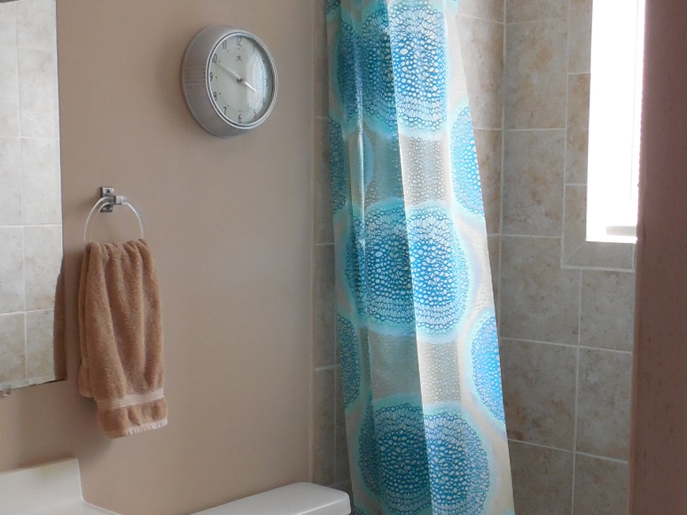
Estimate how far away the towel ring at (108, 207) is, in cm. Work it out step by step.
Edge pixels: (84, 227), (144, 227)
True size ≈ 12.1 cm
Size in pixels = 144 − 84 = 60 px
Focal length ≈ 1020 px
Distance = focal length × true size ÷ size in pixels = 1020 × 12.1 ÷ 60 = 205.7 cm
